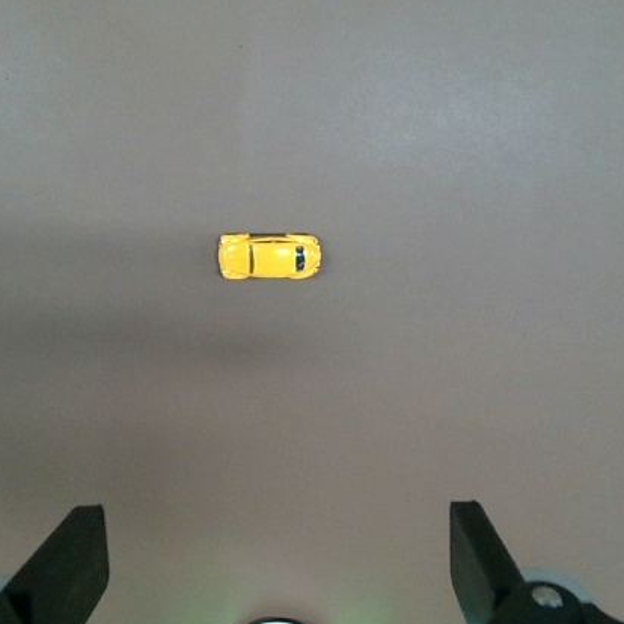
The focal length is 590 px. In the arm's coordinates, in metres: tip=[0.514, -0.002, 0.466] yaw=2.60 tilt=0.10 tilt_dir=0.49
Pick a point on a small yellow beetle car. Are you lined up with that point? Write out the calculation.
Small yellow beetle car: at (269, 256)
Going straight down, the gripper lands at: (327, 265)
Offset right in the image ≈ -0.057 m
Offset up in the image ≈ 0.015 m
Image right, in the arm's axes = (cos(yaw), sin(yaw)) = (cos(2.60), sin(2.60)) = (-0.857, 0.516)
Image up, in the arm's axes = (-sin(yaw), cos(yaw)) = (-0.516, -0.857)
Move = offset right × image right + offset up × image up = -0.057 × (-0.857, 0.516) + 0.015 × (-0.516, -0.857) = (0.041, -0.042) m
New position = tip + move = (0.514, -0.002) + (0.041, -0.042) = (0.555, -0.044) m
Distance to move = √(0.041² + (-0.042)²) = 0.059 m
Lined up (within 0.02 m)? 0.059 ≥ 0.02, so no
